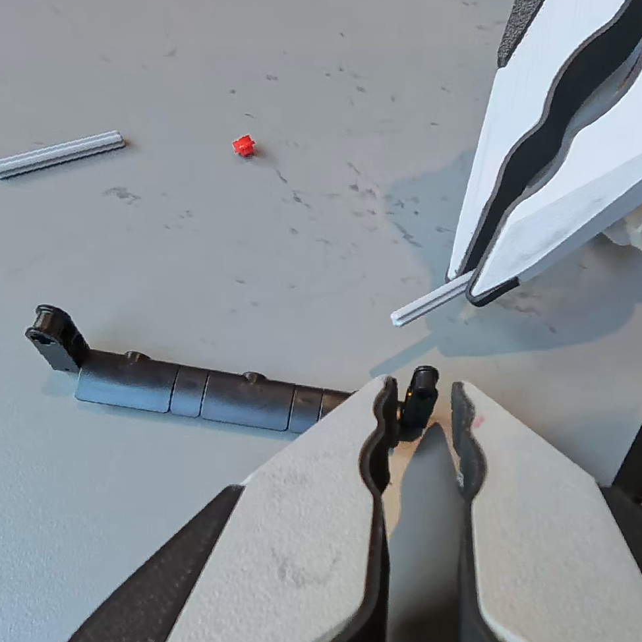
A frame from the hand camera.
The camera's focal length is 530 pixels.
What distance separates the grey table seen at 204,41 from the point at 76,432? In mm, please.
164 millimetres

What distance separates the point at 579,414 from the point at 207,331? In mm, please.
123 millimetres

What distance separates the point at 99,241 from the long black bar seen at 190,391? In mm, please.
63 millimetres

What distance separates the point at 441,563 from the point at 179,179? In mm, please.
154 millimetres

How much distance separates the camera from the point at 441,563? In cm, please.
13.6 centimetres

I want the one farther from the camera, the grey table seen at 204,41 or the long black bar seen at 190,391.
the grey table

